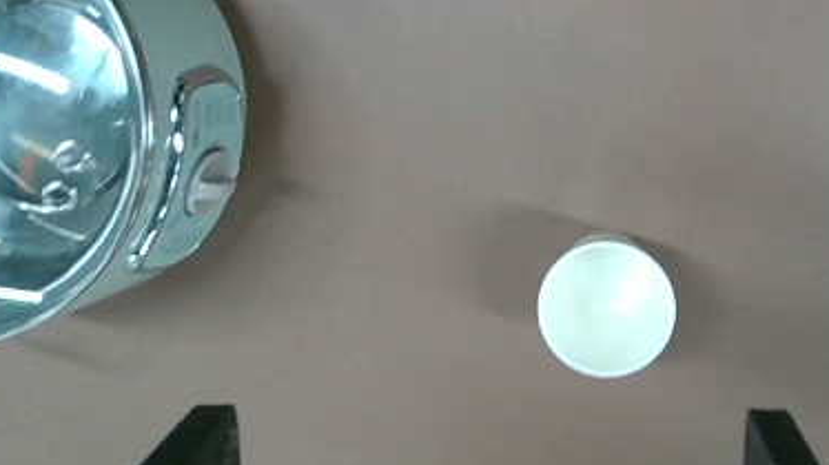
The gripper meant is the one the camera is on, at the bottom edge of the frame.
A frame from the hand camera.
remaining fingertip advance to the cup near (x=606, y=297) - 12.6 in
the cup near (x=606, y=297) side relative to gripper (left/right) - right
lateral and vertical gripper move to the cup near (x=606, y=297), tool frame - 1.7 in to the right / 2.4 in down
